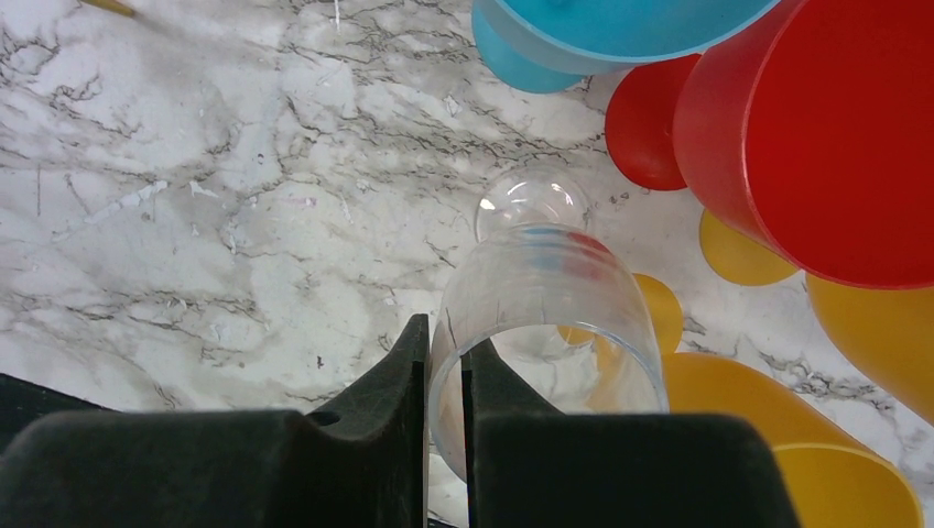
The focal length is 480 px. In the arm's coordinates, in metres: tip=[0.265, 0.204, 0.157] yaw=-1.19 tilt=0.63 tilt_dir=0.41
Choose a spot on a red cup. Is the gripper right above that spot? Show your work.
Red cup: at (850, 213)
Spot straight below the gripper: (466, 239)
Offset right in the image ≈ 0.114 m
Offset up in the image ≈ 0.036 m
Image right, in the arm's axes = (cos(yaw), sin(yaw)) = (cos(-1.19), sin(-1.19)) = (0.372, -0.928)
Image up, in the arm's axes = (-sin(yaw), cos(yaw)) = (0.928, 0.372)
Move = offset right · image right + offset up · image up = 0.114 · (0.372, -0.928) + 0.036 · (0.928, 0.372) = (0.076, -0.092) m
New position = tip + move = (0.265, 0.204) + (0.076, -0.092) = (0.341, 0.112) m
Length of the move = √(0.076² + (-0.092)²) = 0.119 m
Lined up (within 0.02 m)? 0.119 ≥ 0.02, so no
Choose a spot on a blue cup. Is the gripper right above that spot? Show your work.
Blue cup: at (550, 41)
Spot straight below the gripper: (466, 239)
Offset right in the image ≈ 0.025 m
Offset up in the image ≈ 0.077 m
Image right, in the arm's axes = (cos(yaw), sin(yaw)) = (cos(-1.19), sin(-1.19)) = (0.372, -0.928)
Image up, in the arm's axes = (-sin(yaw), cos(yaw)) = (0.928, 0.372)
Move = offset right · image right + offset up · image up = 0.025 · (0.372, -0.928) + 0.077 · (0.928, 0.372) = (0.081, 0.005) m
New position = tip + move = (0.265, 0.204) + (0.081, 0.005) = (0.346, 0.209) m
Length of the move = √(0.081² + 0.005²) = 0.081 m
Lined up (within 0.02 m)? 0.081 ≥ 0.02, so no
